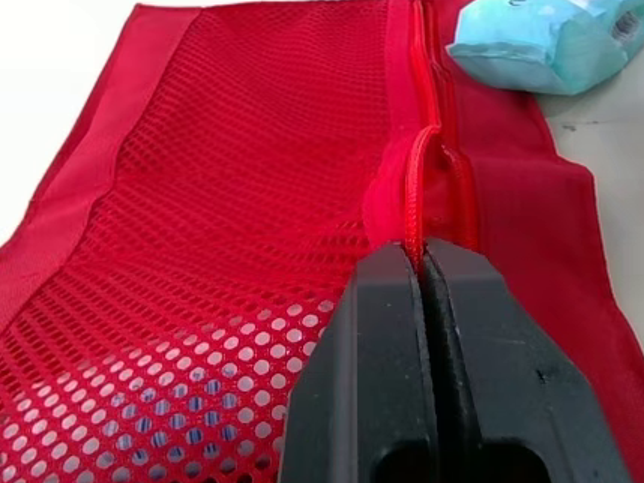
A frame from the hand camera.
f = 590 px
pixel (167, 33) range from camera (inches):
11.0
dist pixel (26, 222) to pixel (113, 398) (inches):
4.4
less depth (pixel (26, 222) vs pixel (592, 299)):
pixel (592, 299)
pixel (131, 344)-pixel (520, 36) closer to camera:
pixel (131, 344)
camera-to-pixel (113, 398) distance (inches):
4.9
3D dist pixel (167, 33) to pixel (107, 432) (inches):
8.3
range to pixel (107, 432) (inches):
4.7
